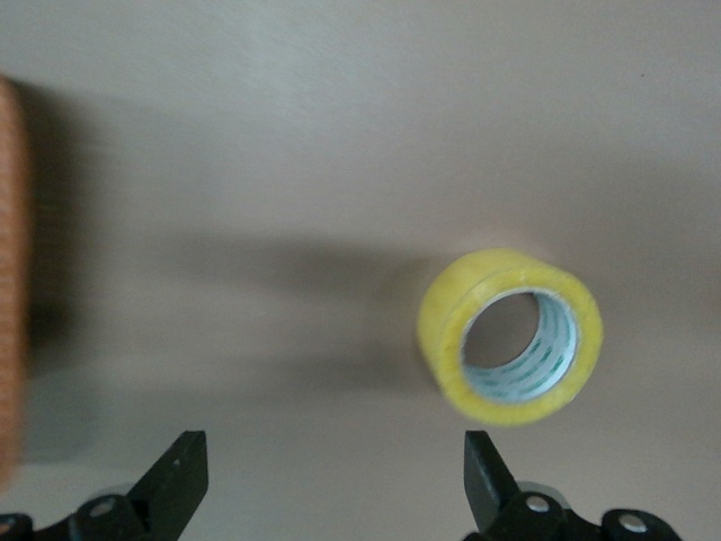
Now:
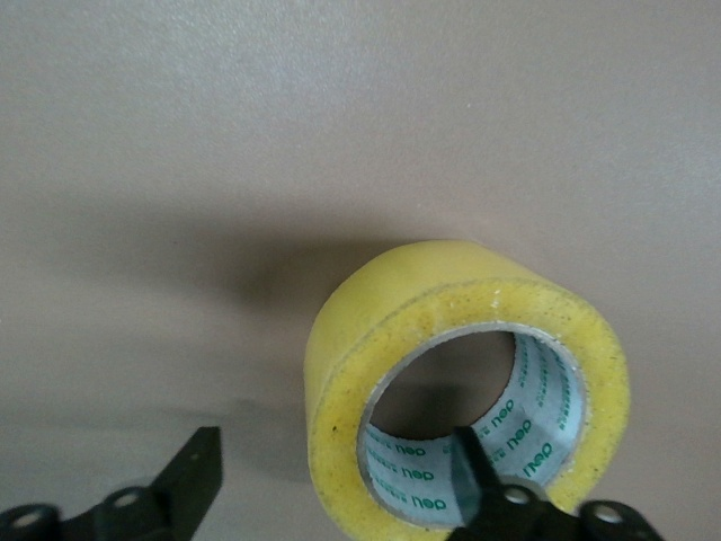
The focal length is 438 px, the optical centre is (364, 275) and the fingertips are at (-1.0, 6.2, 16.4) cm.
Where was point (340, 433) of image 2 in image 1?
[451, 349]
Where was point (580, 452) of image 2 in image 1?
[578, 357]
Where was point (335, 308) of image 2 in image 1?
[435, 291]
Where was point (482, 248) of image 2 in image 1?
[513, 250]
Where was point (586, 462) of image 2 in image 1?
[582, 362]
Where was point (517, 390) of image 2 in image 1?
[543, 331]
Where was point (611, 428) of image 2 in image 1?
[594, 338]
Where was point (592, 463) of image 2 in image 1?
[586, 363]
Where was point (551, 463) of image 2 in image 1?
[563, 366]
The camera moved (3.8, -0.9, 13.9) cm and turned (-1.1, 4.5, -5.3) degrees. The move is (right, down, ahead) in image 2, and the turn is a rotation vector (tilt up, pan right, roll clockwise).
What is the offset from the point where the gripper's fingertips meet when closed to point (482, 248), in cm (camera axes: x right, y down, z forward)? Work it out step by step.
Match in image 1: (513, 250)
Lens distortion: small
Without the rotation = (513, 250) rotated by (1.1, -4.5, 5.3) degrees = (478, 254)
Disparity in y = 254 - 248 = 6 px, too small to triangulate
Estimated depth ≈ 16.1 cm
Right of the camera = (x - centre x) * depth / focal length = (482 - 364) * 16.1 / 438 = 4.3 cm
Down from the camera = (y - centre y) * depth / focal length = (248 - 275) * 16.1 / 438 = -1.0 cm
Offset = (right, down, depth) - fingertips = (4.3, -1.0, 16.1) - (-1.0, 6.2, 16.4) = (5.3, -7.2, -0.3) cm
If I closed now, would that point be between the fingertips? no
